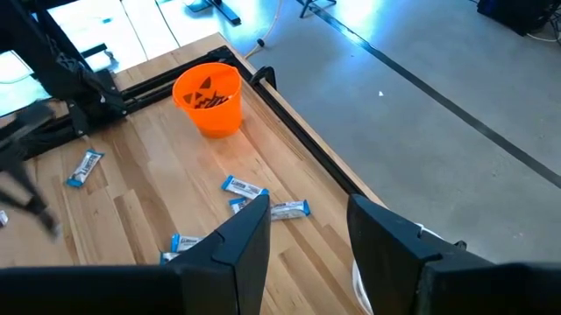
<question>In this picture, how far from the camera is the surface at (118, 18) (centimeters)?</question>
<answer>257.4 cm</answer>
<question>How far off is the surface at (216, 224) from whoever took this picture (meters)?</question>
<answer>0.554 m</answer>
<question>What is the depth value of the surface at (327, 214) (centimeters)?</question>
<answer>55.6 cm</answer>
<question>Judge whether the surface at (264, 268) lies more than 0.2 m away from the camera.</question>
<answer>nope</answer>
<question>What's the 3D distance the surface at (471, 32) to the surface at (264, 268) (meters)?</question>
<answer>2.849 m</answer>
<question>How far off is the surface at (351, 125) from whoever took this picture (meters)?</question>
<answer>1.794 m</answer>
